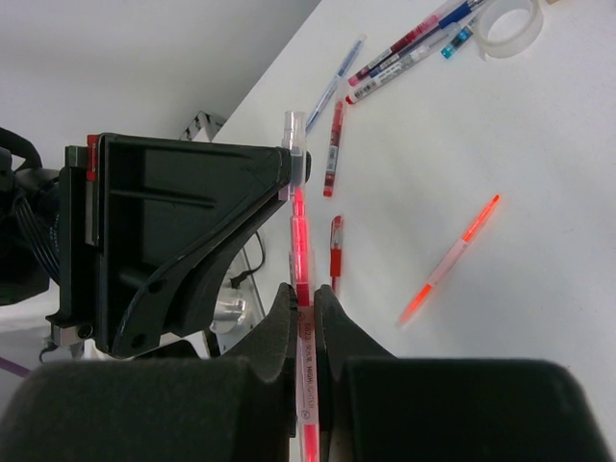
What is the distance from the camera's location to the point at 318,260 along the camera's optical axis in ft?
1.403

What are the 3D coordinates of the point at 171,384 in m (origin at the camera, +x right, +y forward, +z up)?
(-0.012, 0.033, -0.013)

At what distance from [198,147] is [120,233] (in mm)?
54

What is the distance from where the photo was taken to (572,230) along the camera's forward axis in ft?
0.889

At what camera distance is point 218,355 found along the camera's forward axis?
1.696 feet

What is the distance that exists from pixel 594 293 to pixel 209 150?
268mm

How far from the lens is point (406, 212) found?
0.363m

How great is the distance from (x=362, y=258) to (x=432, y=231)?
0.259 ft

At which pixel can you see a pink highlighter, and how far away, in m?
(300, 241), 0.146 m

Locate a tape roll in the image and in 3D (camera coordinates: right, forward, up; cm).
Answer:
(510, 24), at (17.2, 32.5, 18.1)

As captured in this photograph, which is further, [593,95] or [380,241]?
[380,241]

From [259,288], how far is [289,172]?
365 mm

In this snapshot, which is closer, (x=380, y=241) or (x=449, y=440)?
(x=449, y=440)

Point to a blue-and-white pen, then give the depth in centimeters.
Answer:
(333,87), 45.2 centimeters

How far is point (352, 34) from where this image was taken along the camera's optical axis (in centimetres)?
45.1

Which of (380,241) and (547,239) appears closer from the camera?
(547,239)

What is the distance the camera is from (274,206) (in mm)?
157

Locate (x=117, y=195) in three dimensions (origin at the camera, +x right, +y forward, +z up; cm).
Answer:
(-8.4, 16.2, 1.6)

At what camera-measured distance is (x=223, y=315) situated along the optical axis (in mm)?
470

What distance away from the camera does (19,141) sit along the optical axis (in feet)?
0.754
